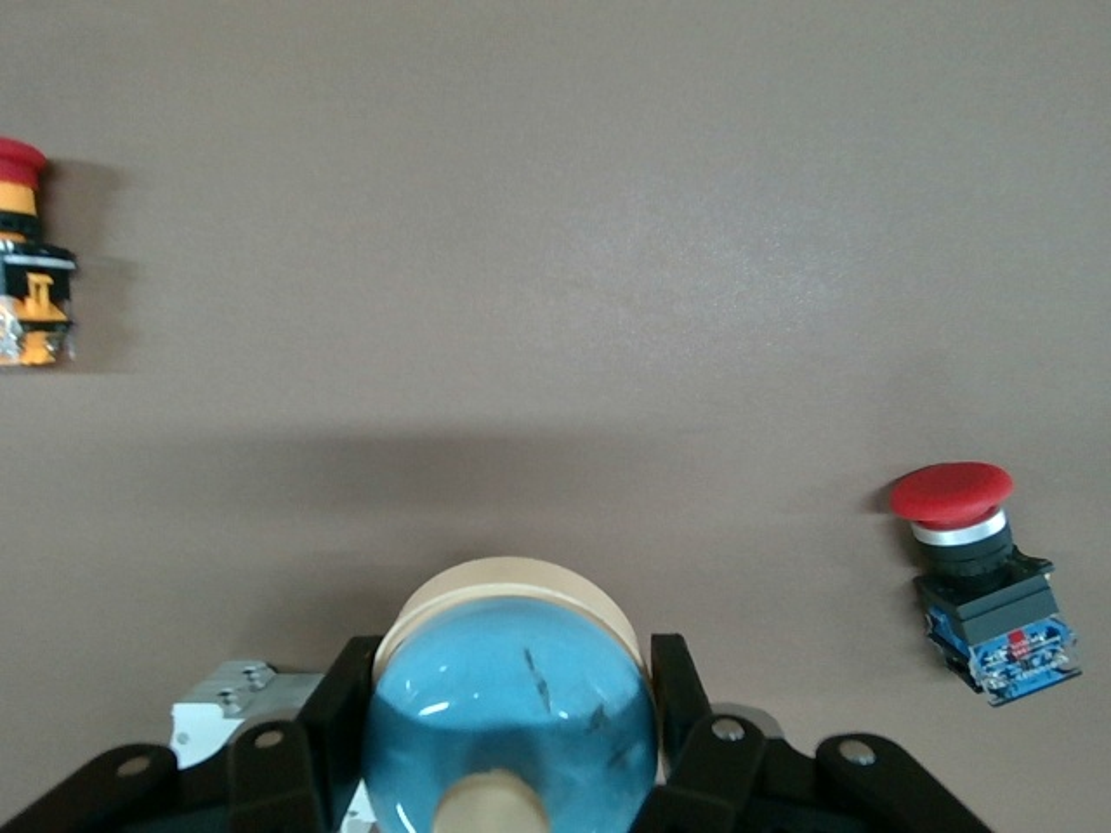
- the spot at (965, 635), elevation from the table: 3 centimeters
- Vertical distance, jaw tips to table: 9 centimeters
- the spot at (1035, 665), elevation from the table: 3 centimeters
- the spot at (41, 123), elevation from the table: 0 centimeters
